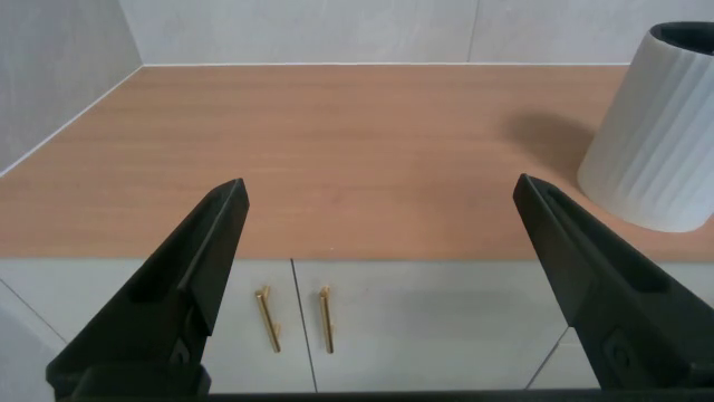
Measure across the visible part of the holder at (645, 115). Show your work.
Physical size ≈ 21.7 cm
Edge pixels: (645, 35), (645, 227)
Size in pixels = 227 − 35 = 192 px
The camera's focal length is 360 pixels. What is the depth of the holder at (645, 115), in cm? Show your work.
Depth = focal length × physical size ÷ size in pixels = 360 × 21.7 ÷ 192 = 40.7 cm
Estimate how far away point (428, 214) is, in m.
0.468
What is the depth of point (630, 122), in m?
0.399
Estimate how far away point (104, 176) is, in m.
0.540
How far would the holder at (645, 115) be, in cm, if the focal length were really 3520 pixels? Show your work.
Depth = focal length × physical size ÷ size in pixels = 3520 × 21.7 ÷ 192 = 397.8 cm
